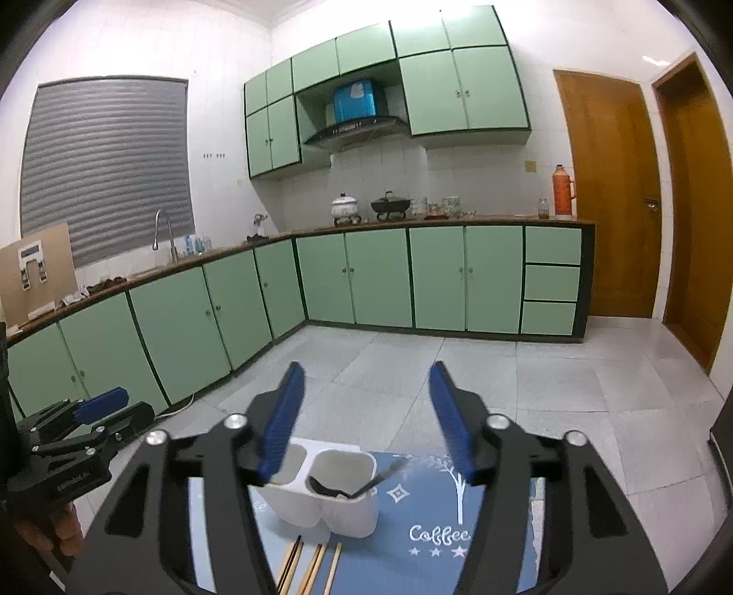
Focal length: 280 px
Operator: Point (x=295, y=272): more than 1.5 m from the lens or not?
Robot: Yes.
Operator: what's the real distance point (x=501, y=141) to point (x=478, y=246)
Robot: 0.87 m.
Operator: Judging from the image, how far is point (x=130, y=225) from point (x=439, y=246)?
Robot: 2.10 m.
